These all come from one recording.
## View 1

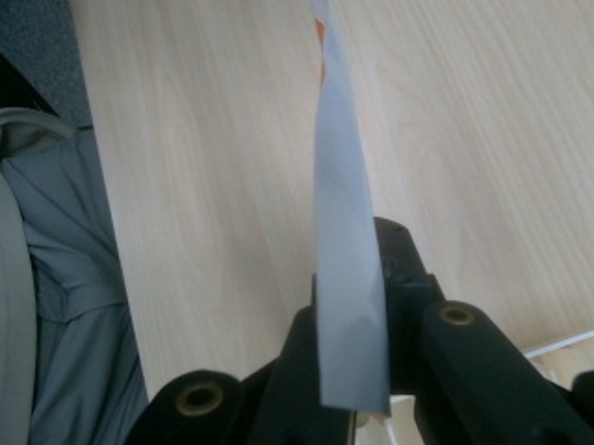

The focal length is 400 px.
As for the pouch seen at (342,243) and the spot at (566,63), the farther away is the spot at (566,63).
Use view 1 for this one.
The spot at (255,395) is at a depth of 0.06 m.
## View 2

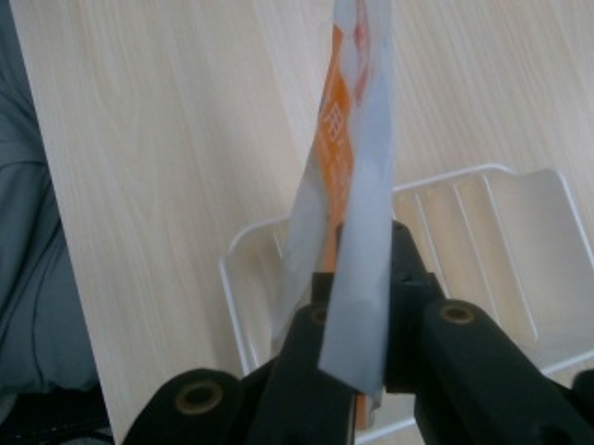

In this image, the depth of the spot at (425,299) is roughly 0.08 m.
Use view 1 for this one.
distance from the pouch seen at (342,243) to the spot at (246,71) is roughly 0.31 m
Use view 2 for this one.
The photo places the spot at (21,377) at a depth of 0.39 m.
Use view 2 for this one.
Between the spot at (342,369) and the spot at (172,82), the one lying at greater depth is the spot at (172,82).
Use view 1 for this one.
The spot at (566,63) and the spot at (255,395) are 0.41 m apart.
